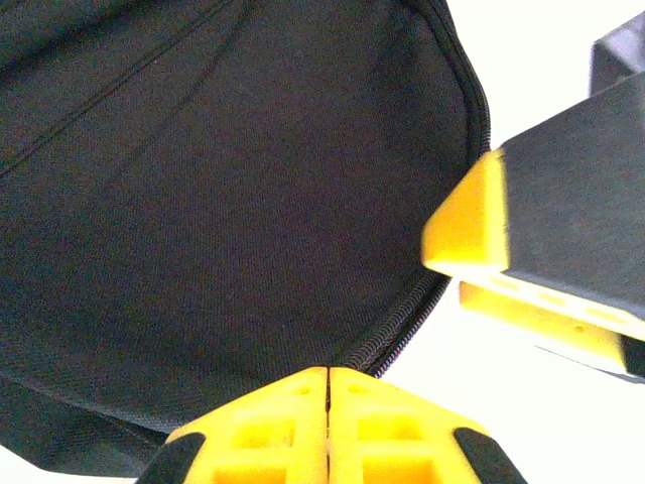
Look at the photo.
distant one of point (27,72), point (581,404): point (581,404)
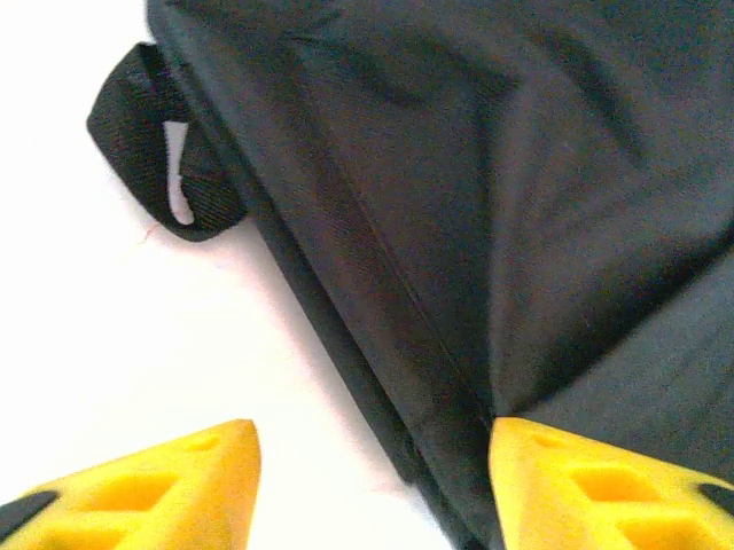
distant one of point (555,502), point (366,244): point (366,244)
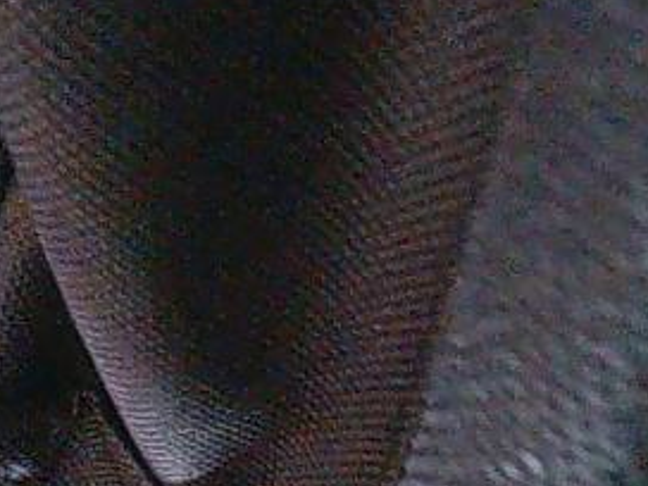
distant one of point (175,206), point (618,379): point (175,206)
